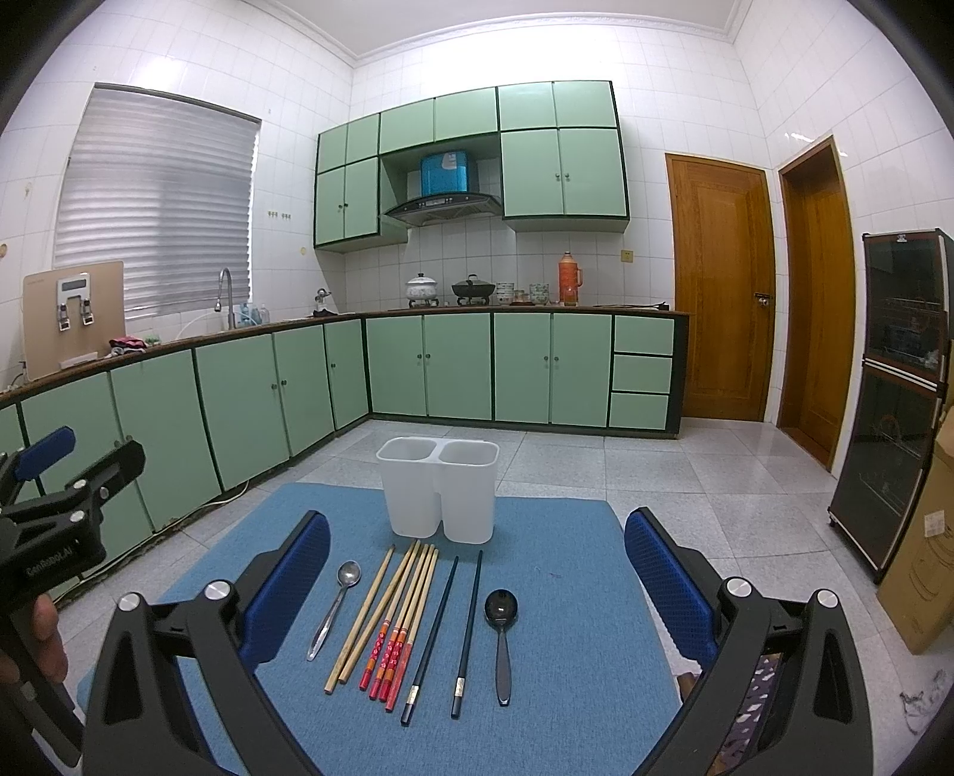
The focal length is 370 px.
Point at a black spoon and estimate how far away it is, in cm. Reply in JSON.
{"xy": [501, 601], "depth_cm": 34.0}
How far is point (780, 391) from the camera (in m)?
2.103
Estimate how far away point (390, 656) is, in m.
0.278
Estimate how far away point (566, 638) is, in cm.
29.9
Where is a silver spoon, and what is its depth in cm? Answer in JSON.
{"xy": [349, 572], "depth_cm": 39.6}
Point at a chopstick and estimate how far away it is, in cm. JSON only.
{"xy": [359, 621], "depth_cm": 31.9}
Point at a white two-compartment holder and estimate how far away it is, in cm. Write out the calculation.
Position in the image: (432, 478)
Opposite edges: (383, 485), (494, 493)
Apparent size = √((494 - 383)² + (493 - 485)²) = 111 px
True size ≈ 14.1 cm
Depth = focal length · true size / apparent size = 370 · 14.1 / 111 = 47.0 cm
